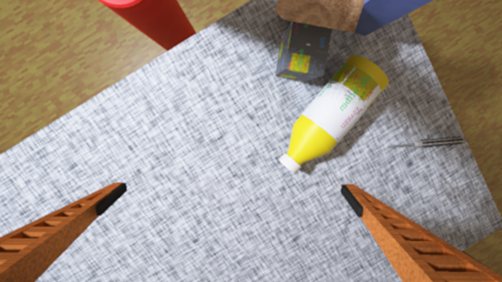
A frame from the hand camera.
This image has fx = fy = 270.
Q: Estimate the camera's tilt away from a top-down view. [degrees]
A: 9 deg
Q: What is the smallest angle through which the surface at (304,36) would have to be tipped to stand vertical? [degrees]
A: 90 deg
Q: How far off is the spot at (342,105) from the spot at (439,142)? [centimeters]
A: 18.9 centimeters
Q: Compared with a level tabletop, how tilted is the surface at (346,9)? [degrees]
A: 21 deg
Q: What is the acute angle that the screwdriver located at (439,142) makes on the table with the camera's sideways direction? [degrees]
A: 5 deg
